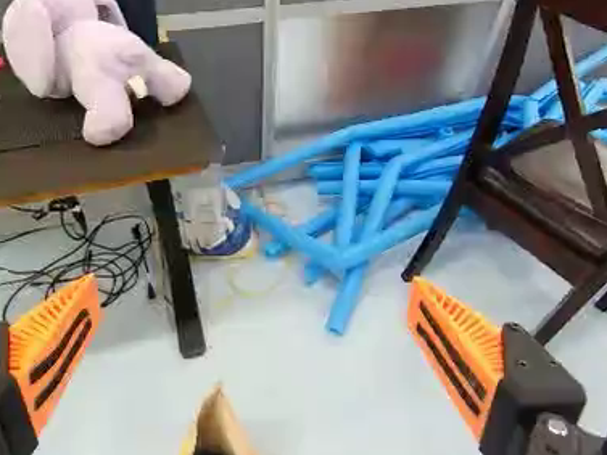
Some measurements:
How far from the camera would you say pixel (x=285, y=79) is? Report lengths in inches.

50.6

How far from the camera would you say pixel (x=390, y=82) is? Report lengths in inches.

57.5

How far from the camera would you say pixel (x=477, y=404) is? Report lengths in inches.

5.4

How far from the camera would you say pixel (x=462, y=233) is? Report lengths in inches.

59.1

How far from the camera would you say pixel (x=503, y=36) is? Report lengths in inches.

59.5

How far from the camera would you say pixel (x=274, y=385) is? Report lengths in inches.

40.2

